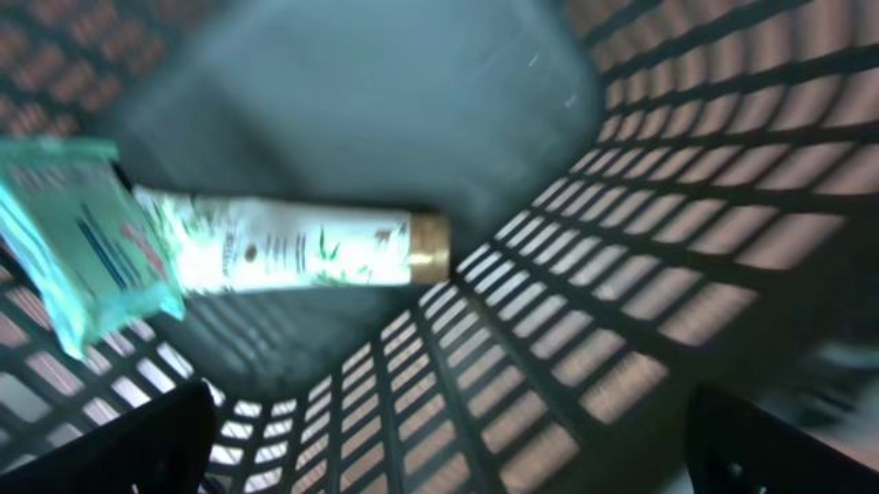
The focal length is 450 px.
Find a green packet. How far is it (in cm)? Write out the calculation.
Pixel: (77, 232)
Endpoints: (33, 141), (124, 324)
Span in pixels = sqrt((124 - 33)^2 + (324 - 141)^2) = 204 px
Actual span: about 11.7 cm
Distance from the camera = focal length * actual span / span in pixels = 450 * 11.7 / 204 = 25.8 cm
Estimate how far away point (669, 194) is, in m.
0.22
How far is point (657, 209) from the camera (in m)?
0.21
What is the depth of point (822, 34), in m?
0.18
